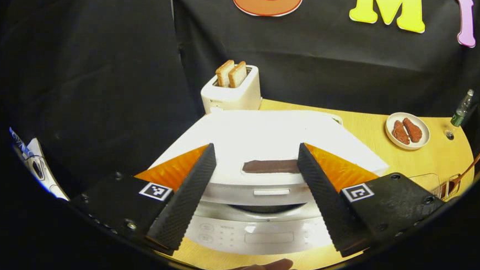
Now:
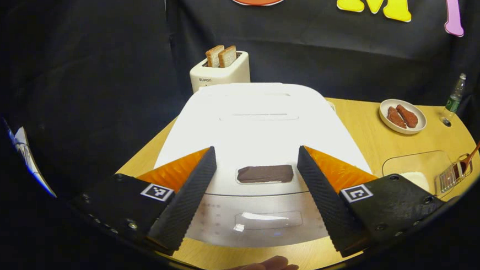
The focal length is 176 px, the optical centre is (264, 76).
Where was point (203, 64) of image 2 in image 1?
[214, 82]
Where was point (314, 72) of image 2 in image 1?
[325, 85]
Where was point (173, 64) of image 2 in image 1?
[184, 74]
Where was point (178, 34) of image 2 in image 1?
[187, 44]
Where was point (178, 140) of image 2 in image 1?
hidden
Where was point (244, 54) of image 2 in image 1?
[254, 69]
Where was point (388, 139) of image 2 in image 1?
[390, 155]
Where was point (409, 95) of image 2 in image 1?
[417, 108]
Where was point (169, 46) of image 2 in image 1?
[179, 56]
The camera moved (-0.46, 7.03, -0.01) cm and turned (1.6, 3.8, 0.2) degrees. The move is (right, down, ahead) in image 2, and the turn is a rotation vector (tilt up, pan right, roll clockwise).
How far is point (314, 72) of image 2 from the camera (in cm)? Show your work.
Match in image 1: (325, 85)
Lens distortion: small
Corrected for the turn = (325, 85) rotated by (-1.6, -3.8, -0.2) degrees = (312, 90)
Parallax in y = 90 − 72 = 18 px
Pixels from centre = 90 − 76 = 14 px
Depth = (focal length × move down − pixels from centre × move ahead) ÷ parallax = (176 × 7.03 − 14 × (-0.01)) ÷ 18 = (1237.28 − (-0.14)) ÷ 18 = 1237.42 ÷ 18 = 68.7 cm
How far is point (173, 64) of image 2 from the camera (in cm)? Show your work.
Match in image 1: (184, 74)
Lens distortion: too large to triangulate
Estimated depth ≈ 73.7 cm
